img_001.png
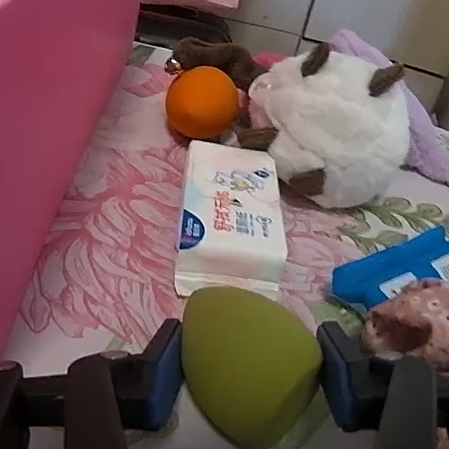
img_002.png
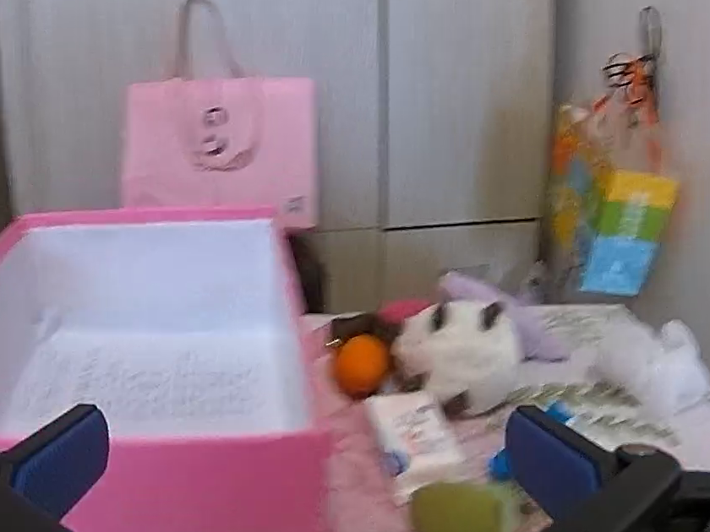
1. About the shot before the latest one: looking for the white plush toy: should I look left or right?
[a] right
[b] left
a
